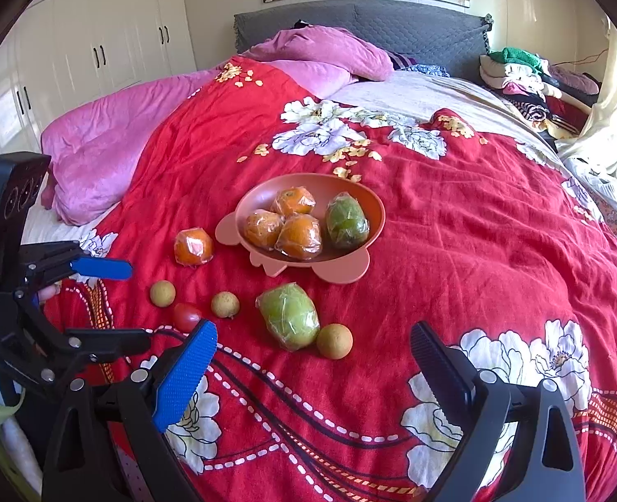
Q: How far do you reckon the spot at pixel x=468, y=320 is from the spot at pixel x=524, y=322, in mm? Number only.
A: 58
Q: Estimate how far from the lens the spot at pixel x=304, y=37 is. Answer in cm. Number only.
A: 69.5
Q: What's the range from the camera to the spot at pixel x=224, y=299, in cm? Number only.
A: 19.8
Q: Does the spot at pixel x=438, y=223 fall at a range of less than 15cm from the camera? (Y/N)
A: N.
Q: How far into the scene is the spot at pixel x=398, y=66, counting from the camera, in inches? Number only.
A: 49.6
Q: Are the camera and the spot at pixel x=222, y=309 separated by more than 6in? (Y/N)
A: Y.
